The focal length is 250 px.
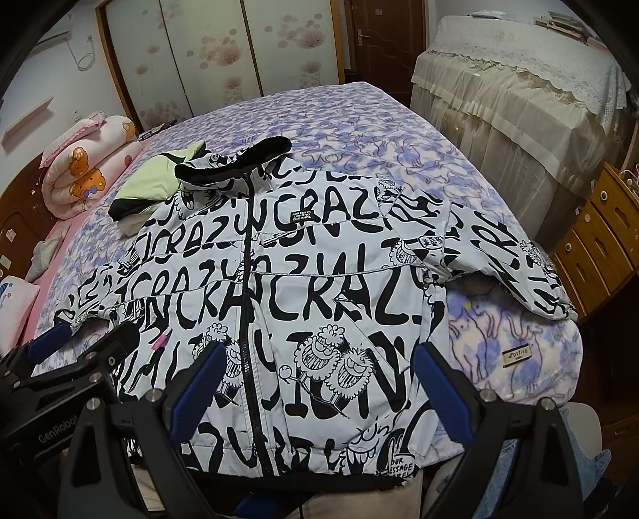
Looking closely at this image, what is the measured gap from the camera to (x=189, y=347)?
1.019ft

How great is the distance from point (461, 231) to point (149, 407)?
18.04 inches

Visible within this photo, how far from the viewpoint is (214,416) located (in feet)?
0.837

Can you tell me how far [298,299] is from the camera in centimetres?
35.1

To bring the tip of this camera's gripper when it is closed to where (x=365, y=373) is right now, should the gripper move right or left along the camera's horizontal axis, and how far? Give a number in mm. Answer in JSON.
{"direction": "right", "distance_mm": 54}

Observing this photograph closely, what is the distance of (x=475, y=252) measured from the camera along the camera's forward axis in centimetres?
29.7

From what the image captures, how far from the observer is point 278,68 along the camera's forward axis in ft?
4.812

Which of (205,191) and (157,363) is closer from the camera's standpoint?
(157,363)

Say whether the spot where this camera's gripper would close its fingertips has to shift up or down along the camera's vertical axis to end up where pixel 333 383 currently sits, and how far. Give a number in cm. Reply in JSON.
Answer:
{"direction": "down", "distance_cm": 9.3}

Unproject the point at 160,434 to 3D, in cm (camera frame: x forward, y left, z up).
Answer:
(5.1, 4.9, -4.9)

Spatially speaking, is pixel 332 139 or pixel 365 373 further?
pixel 332 139

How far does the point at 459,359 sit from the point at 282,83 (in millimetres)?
2243

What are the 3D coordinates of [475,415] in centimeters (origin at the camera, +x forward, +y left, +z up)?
(6.1, -5.3, -4.8)

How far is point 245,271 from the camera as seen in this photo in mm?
408

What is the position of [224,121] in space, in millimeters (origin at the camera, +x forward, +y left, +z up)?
(1022, 503, 808)

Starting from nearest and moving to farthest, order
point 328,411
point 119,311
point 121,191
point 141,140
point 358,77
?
point 328,411, point 119,311, point 121,191, point 141,140, point 358,77

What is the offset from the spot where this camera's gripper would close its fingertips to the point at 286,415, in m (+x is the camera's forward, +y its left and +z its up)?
(0.126, 0.041, -0.129)

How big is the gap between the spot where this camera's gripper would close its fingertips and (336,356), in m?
0.176

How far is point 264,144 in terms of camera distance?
0.551 meters

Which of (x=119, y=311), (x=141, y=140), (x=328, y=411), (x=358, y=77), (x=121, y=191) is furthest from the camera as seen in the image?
(x=358, y=77)

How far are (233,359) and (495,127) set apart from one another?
1.262 metres

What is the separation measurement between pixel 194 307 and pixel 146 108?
8.155ft

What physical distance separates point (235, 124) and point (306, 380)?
112.9cm

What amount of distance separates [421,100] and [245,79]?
1.434 metres

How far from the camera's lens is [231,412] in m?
0.257

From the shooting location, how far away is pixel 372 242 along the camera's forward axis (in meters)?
0.385
